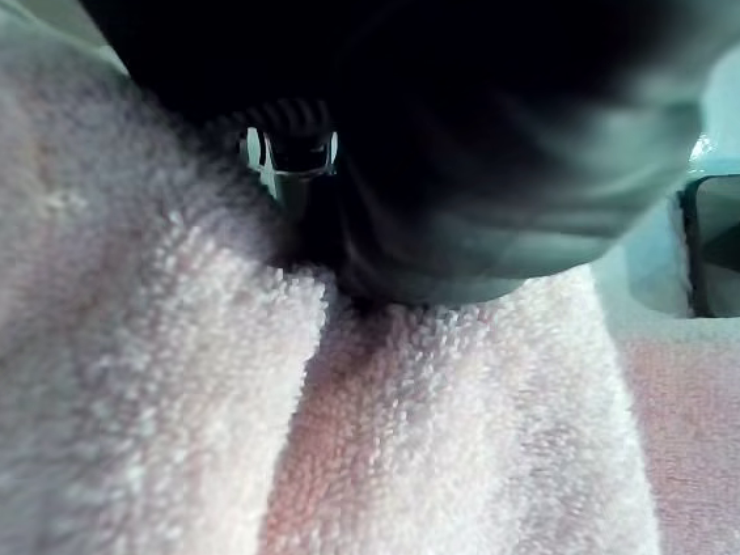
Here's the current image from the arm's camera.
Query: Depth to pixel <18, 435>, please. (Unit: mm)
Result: 78
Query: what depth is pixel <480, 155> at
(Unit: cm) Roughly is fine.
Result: 7
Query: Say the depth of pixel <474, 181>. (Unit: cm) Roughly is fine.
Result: 7
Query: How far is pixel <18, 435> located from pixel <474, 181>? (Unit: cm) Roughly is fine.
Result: 10
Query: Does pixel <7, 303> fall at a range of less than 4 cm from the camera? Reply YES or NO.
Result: NO
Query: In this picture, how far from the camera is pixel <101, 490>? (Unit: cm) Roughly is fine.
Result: 7
